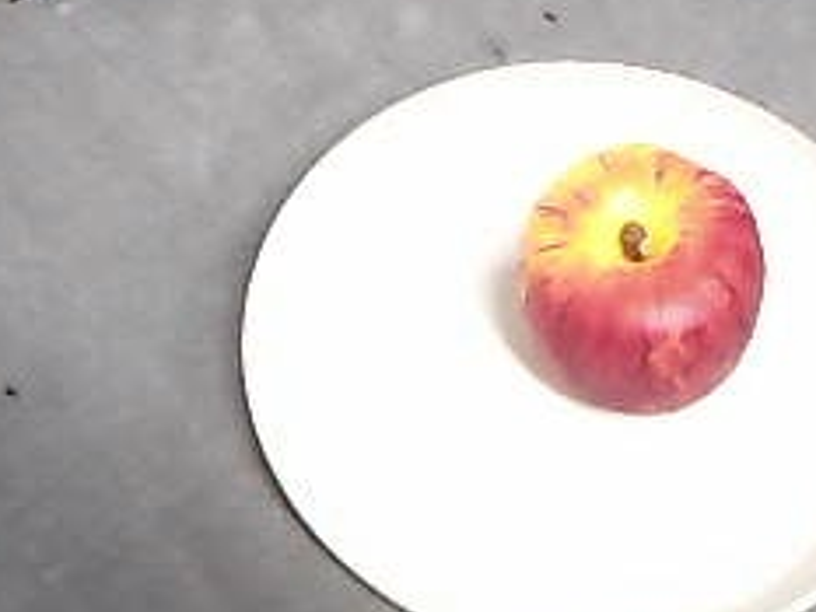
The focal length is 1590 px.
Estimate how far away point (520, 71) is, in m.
0.517
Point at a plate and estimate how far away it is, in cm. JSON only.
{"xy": [534, 522], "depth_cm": 44.9}
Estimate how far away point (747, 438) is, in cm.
47.0
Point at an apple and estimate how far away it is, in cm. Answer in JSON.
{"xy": [642, 246], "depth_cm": 45.1}
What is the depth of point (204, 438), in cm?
45.8
